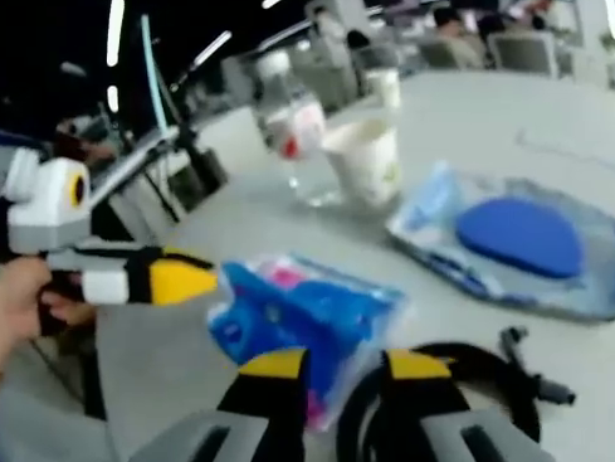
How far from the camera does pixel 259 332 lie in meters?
0.185

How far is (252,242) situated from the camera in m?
0.302

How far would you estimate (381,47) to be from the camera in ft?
7.121

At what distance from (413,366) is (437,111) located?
486 mm

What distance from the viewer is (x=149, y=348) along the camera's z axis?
23.0 centimetres

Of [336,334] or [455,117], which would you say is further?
[455,117]

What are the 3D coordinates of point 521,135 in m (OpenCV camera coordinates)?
(0.296, -0.138, 0.270)

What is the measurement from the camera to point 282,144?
0.871ft

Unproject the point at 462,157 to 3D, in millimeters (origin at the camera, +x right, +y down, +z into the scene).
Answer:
(186, -91, 278)

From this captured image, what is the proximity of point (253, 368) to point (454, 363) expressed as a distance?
101 mm

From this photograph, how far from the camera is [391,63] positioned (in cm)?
223.4

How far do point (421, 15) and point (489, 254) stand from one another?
3.406 metres

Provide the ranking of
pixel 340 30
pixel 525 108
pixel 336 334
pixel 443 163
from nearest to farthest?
pixel 336 334
pixel 443 163
pixel 525 108
pixel 340 30

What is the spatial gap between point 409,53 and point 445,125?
2.540 metres

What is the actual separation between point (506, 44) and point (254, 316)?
190.1 centimetres

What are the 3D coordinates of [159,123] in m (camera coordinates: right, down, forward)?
(-0.263, -0.182, 0.387)

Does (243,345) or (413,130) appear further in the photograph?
(413,130)

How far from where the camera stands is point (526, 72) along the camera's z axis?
1.016m

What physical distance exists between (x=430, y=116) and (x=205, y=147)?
1.523m

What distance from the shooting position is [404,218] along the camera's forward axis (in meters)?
0.208

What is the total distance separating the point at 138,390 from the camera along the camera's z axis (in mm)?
188

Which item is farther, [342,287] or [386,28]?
[386,28]

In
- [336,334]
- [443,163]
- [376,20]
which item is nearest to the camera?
[336,334]
